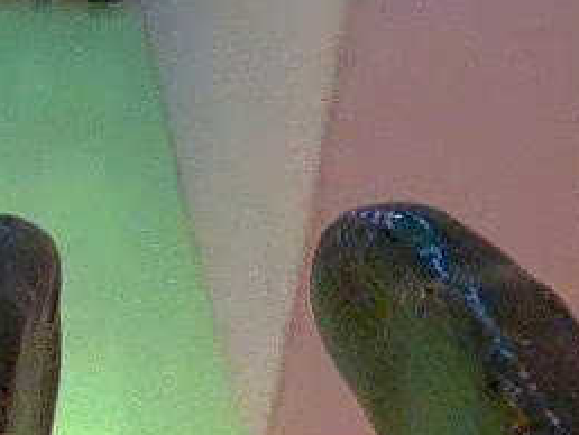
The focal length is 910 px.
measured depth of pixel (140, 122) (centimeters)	59.4
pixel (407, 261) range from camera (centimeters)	9.0
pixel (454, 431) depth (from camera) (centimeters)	7.8
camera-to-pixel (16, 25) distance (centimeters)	76.0
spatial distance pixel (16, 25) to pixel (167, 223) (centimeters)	36.3
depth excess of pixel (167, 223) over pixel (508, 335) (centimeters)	41.1
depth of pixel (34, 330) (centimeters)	7.7
